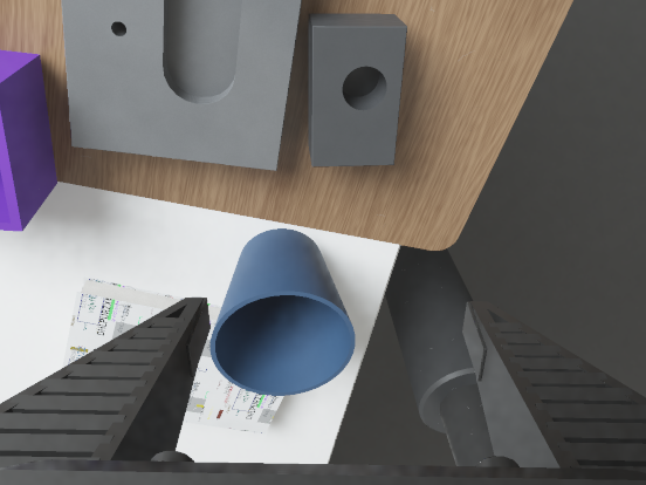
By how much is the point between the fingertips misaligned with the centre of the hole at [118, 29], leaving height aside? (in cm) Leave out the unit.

9.2

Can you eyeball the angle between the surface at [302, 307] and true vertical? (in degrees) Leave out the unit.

9

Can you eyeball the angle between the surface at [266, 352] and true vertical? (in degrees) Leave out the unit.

9

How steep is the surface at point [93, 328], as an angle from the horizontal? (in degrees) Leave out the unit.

0

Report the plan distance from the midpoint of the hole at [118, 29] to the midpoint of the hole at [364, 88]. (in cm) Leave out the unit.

13.2

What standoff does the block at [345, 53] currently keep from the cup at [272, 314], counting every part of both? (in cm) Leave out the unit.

6.1

